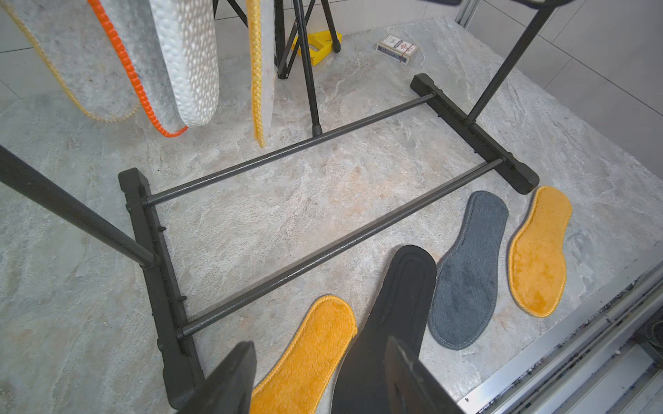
Q: how far ahead of the gripper tips is the fuzzy mustard insole at 537,263 along its axis
I need it in mm. Digits only.
A: 213
Q: The fuzzy mustard insole at 537,263, left of the hand or right of it?
A: right
